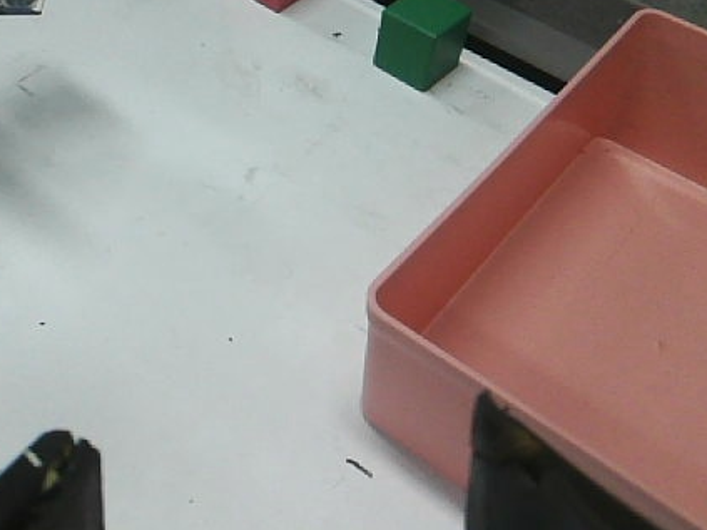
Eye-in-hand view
[INFO] claw tip to the pink bin at pixel (612, 283) distance (millimeters): 442
